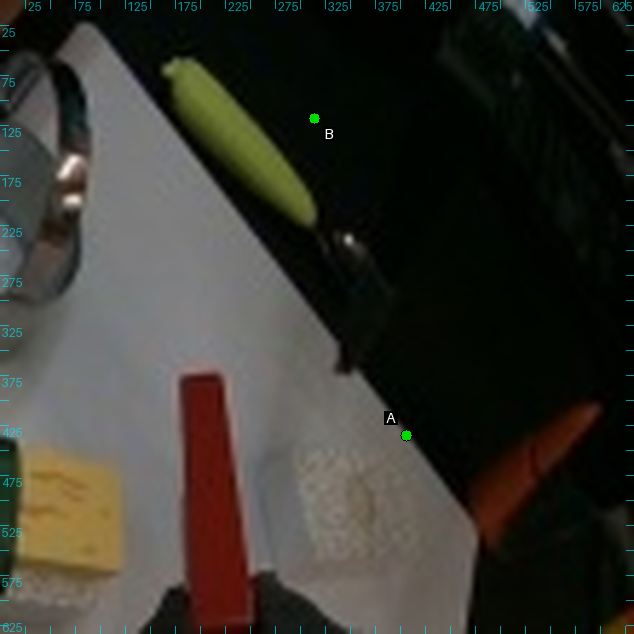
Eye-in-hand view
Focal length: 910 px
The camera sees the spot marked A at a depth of 46.3cm.
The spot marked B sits 51.9cm from the camera.
